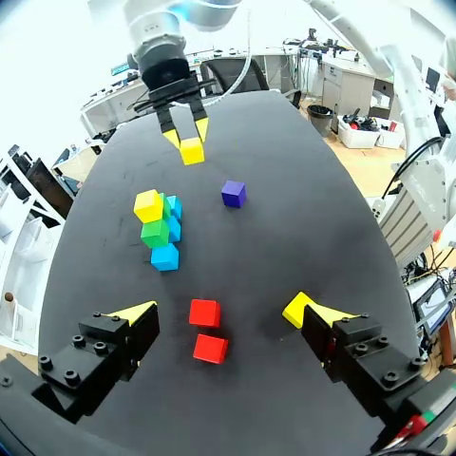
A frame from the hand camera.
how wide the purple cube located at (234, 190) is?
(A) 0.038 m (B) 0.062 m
A

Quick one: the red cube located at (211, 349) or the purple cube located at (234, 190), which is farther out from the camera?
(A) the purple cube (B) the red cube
A

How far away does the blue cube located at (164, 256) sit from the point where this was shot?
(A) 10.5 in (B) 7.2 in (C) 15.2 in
A

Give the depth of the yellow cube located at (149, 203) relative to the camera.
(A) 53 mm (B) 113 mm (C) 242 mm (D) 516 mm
C

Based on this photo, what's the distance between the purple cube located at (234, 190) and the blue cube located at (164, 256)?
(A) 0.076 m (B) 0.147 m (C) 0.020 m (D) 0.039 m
B

